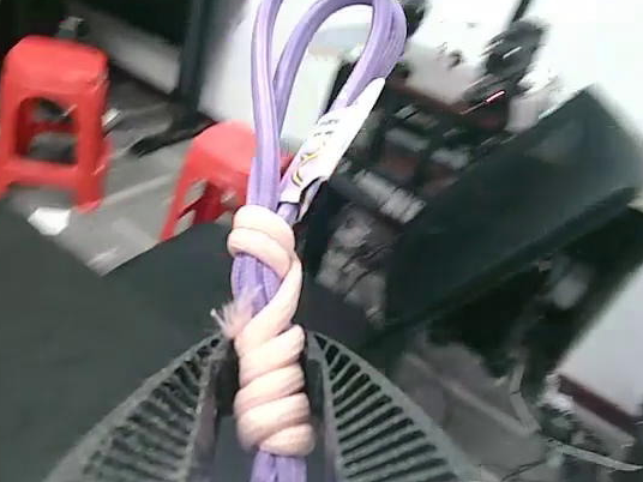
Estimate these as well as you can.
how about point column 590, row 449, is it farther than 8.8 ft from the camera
no

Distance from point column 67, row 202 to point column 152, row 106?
2.8 ft

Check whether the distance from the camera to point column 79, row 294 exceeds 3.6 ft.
no

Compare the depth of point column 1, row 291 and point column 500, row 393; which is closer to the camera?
point column 1, row 291

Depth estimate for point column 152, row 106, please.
8.1 ft

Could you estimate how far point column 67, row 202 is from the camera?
5.8 ft

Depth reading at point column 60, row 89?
5.1 ft

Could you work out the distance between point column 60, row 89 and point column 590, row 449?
6.2 ft

